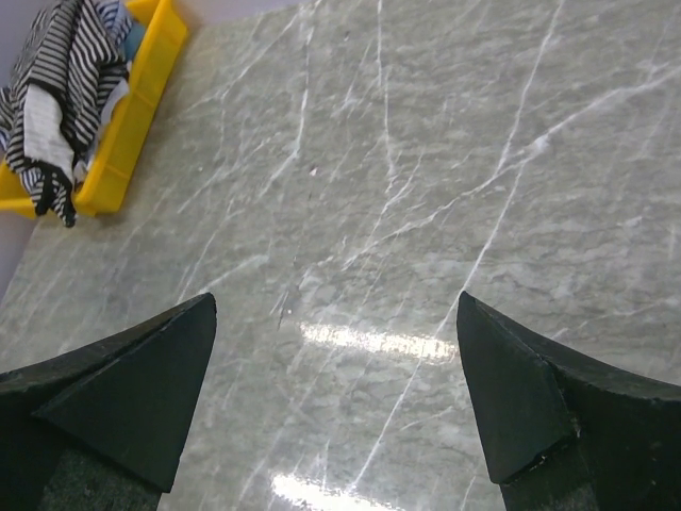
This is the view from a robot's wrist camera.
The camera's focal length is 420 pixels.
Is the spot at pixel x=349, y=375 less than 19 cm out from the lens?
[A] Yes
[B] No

B

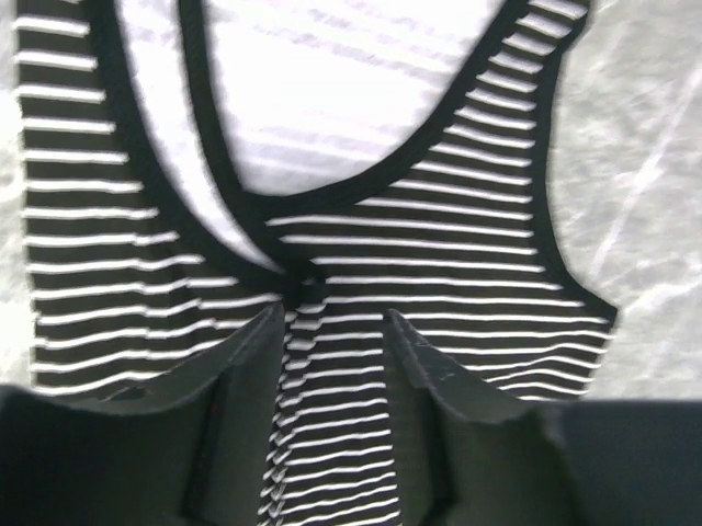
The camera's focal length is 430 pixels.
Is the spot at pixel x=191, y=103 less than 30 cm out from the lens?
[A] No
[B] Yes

B

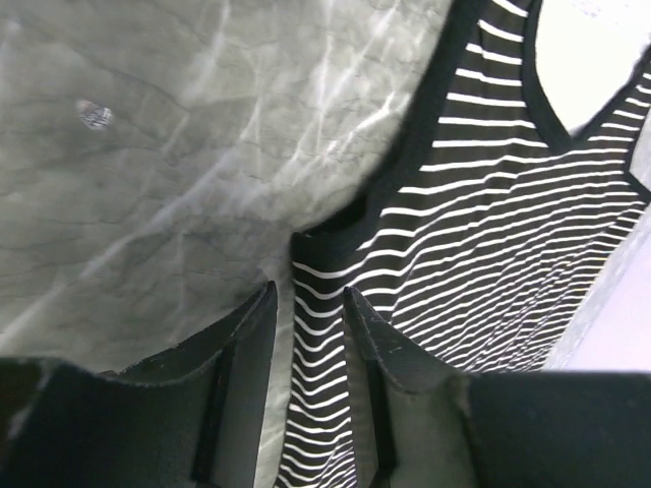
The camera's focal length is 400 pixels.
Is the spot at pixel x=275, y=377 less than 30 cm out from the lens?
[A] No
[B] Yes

B

